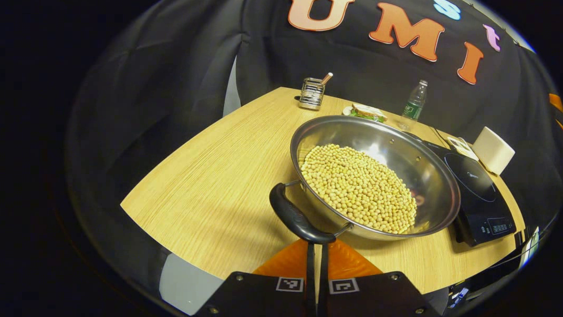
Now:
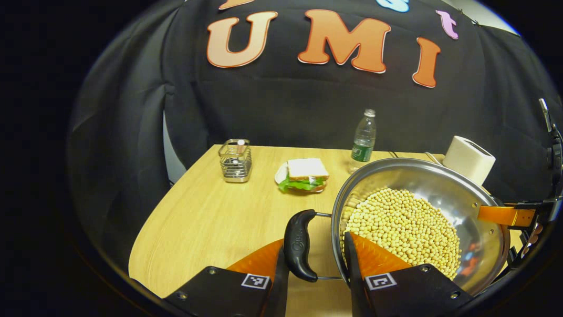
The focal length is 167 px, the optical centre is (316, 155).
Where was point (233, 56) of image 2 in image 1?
[313, 22]
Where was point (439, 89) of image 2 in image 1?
[478, 87]
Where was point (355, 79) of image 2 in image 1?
[412, 61]
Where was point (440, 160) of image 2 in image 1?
[469, 145]
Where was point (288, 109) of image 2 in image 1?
[353, 72]
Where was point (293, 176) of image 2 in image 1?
[361, 111]
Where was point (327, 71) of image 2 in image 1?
[390, 49]
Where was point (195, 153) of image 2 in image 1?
[255, 94]
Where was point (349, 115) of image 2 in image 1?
[402, 88]
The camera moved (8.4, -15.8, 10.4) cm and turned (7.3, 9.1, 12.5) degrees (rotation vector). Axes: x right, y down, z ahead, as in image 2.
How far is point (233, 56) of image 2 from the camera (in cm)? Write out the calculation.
In image 1: (313, 22)
Lens distortion: too large to triangulate
Estimated depth: about 51.2 cm
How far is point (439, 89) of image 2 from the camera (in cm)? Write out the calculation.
In image 1: (478, 87)
Lens distortion: too large to triangulate
Estimated depth: about 55.4 cm
